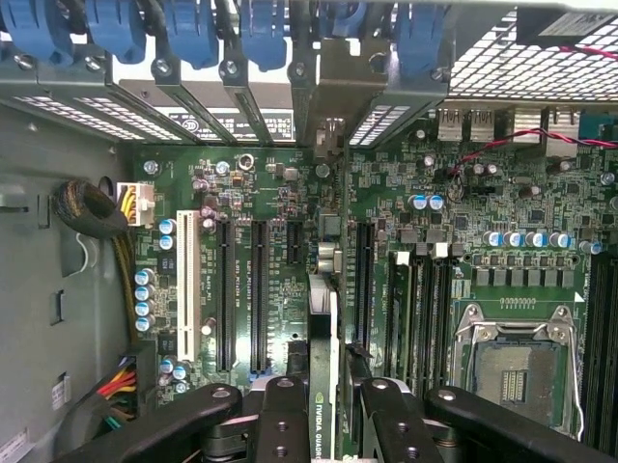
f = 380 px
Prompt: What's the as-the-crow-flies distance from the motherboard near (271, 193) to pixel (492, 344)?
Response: Taking depth into account, the motherboard near (271, 193) and pixel (492, 344) are 16.2 centimetres apart.

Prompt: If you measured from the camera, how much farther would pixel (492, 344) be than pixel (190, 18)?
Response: The camera's distance to pixel (492, 344) is greater than its distance to pixel (190, 18) by 13.5 centimetres.

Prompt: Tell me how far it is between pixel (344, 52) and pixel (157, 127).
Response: A string stretched from pixel (344, 52) to pixel (157, 127) would measure 10.4 centimetres.

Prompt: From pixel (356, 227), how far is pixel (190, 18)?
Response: Pixel (190, 18) lies at a distance from pixel (356, 227) of about 15.0 centimetres.

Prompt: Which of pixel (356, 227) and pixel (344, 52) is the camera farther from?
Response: Seen from the camera, of pixel (356, 227) and pixel (344, 52) the further one is pixel (356, 227).

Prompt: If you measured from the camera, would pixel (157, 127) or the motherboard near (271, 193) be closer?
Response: The nearer to the camera, of pixel (157, 127) and the motherboard near (271, 193), is pixel (157, 127).

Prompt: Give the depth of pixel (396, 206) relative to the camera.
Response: The camera is separated from pixel (396, 206) by 22.4 centimetres.

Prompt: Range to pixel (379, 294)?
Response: The z-distance from the camera to pixel (379, 294) is 22.8 centimetres.

